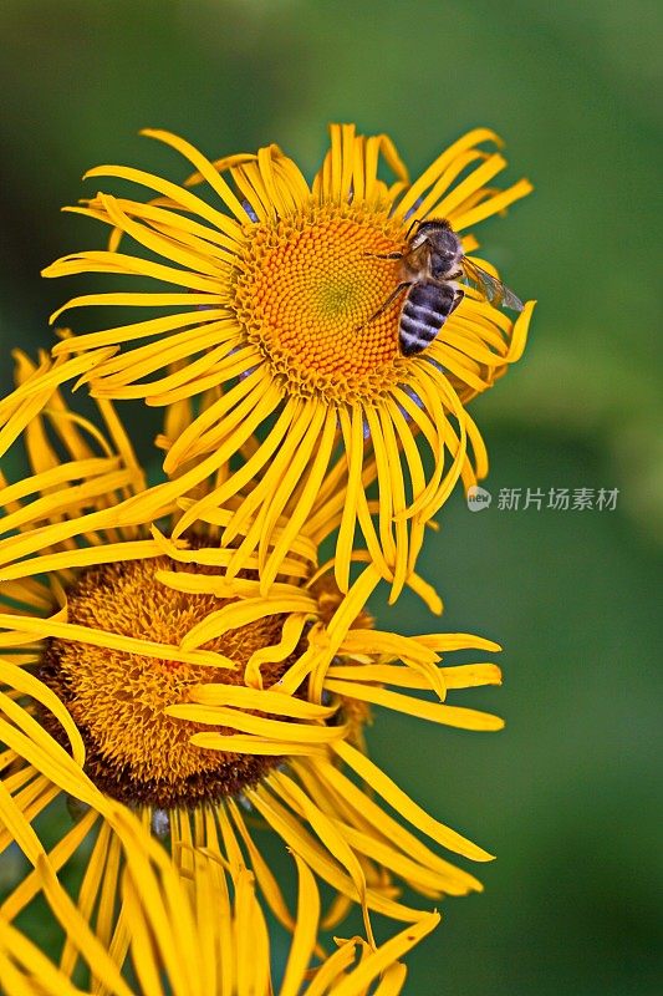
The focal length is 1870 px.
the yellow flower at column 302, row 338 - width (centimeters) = 5
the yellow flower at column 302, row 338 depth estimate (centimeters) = 18
